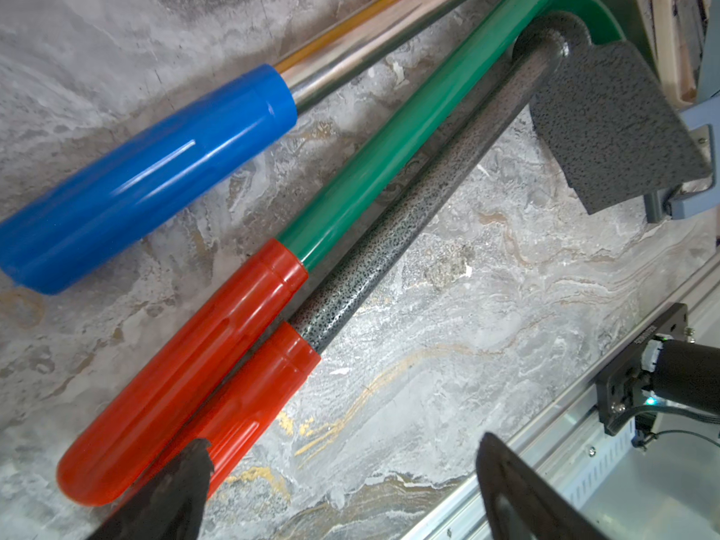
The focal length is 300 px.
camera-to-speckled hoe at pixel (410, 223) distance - 6.0in
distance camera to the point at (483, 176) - 8.5in
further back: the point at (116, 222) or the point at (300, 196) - The point at (300, 196)
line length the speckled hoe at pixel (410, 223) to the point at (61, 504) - 7.2in
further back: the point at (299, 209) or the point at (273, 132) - The point at (299, 209)
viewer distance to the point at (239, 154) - 4.5in
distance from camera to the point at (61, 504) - 4.3in
